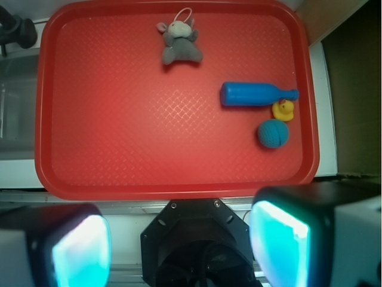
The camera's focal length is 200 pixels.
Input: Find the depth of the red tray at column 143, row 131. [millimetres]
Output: Around 293 mm.
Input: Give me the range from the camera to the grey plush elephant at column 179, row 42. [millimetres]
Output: About 269 mm.
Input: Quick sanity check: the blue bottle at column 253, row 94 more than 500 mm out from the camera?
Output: Nope.
